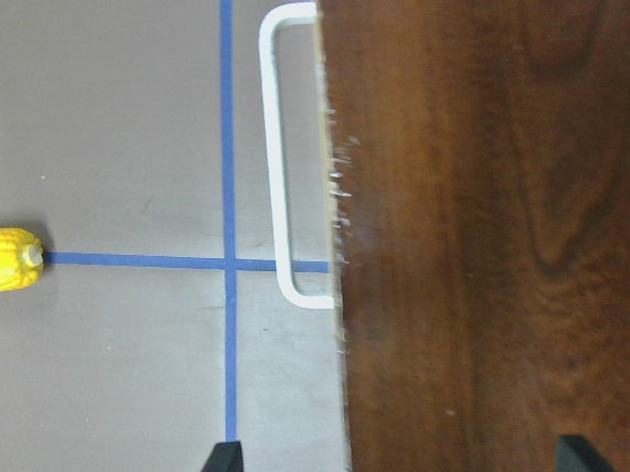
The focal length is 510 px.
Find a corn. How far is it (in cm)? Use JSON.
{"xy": [20, 248], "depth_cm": 41.3}
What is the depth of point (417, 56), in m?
0.227
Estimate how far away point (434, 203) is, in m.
0.236
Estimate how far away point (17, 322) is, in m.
0.458
